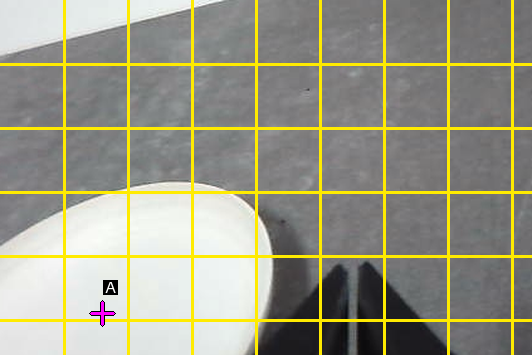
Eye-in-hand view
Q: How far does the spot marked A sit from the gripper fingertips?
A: Around 9.2 inches
